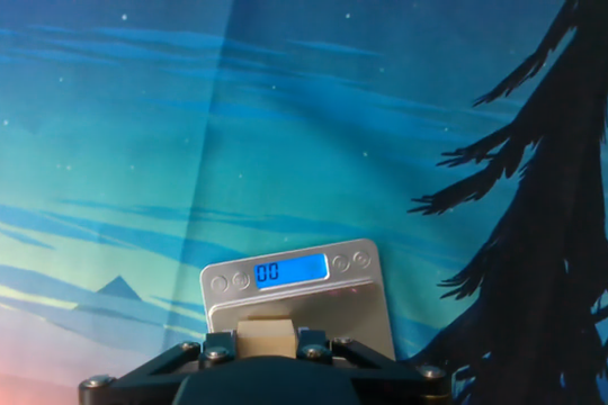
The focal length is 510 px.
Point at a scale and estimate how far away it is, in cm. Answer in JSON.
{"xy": [314, 286], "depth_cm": 29.5}
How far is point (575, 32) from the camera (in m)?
0.309
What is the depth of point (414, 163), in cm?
30.6
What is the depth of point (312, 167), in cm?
30.3
